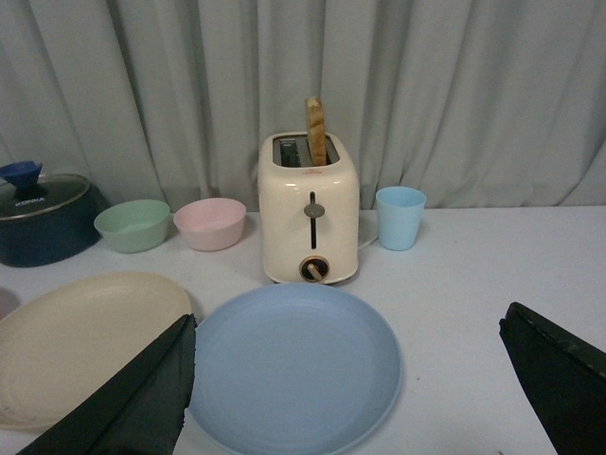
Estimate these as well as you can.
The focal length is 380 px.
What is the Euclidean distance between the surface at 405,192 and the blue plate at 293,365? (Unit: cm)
I'd say 34.9 centimetres.
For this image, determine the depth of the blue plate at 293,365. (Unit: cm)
40.5 centimetres, roughly.
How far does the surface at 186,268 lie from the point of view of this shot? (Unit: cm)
Its depth is about 57.5 centimetres.
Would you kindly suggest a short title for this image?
Toaster and Tableware on a Table
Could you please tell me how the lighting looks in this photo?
Soft and fairly even
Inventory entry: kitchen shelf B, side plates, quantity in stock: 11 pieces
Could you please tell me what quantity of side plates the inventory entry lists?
The entry lists 11 pieces.
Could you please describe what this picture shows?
A white table in front of a grey curtain holds a cream toaster with a slice of bread sticking out, plates, small bowls, a cup and a lidded pot, with dark gripper fingers at the edges.
